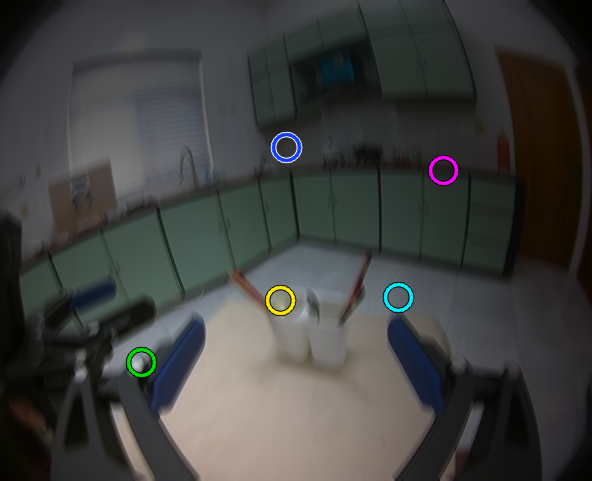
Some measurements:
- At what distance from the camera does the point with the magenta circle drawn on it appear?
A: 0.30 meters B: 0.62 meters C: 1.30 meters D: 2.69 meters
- C: 1.30 meters
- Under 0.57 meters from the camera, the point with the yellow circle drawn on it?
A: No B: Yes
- B: Yes
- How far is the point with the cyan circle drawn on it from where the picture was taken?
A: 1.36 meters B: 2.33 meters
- A: 1.36 meters
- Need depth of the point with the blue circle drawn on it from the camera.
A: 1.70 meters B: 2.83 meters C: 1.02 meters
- B: 2.83 meters
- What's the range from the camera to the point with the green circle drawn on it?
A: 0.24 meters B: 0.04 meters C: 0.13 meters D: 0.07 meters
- D: 0.07 meters
